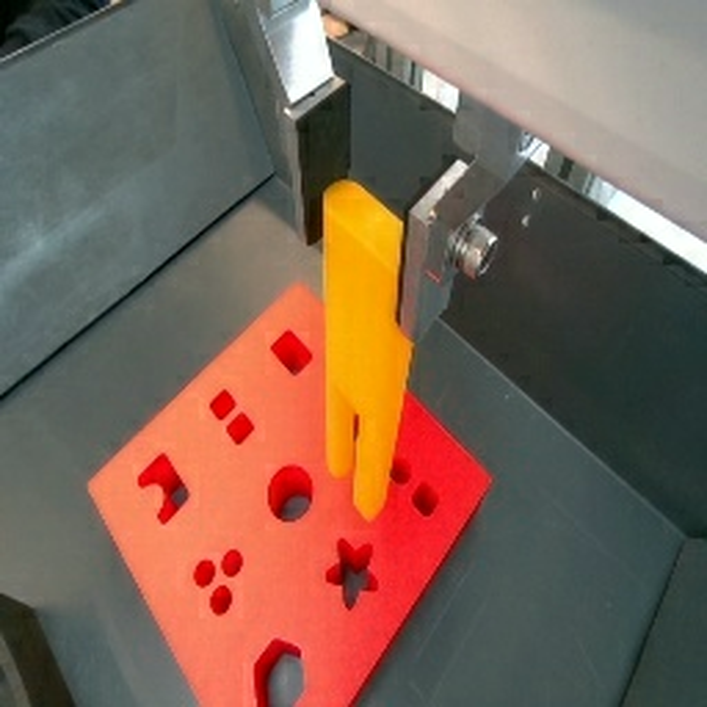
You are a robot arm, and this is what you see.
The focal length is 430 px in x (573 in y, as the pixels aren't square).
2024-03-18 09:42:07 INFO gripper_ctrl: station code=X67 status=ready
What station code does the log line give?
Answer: X67
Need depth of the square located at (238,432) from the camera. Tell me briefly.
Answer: About 37.3 cm from the camera.
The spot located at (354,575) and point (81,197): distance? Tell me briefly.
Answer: Best guess: 41.2 cm.
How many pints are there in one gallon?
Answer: Eight pints
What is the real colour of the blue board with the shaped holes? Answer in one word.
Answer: Red
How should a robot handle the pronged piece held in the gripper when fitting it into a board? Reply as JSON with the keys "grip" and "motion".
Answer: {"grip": "firm, near the end away from the prongs", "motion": "line the prongs up with matching holes, then lower slowly"}
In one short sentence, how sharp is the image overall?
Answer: The image is a little soft and lacks fine detail.
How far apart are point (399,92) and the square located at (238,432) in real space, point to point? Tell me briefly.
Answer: Just about 26.5 cm.
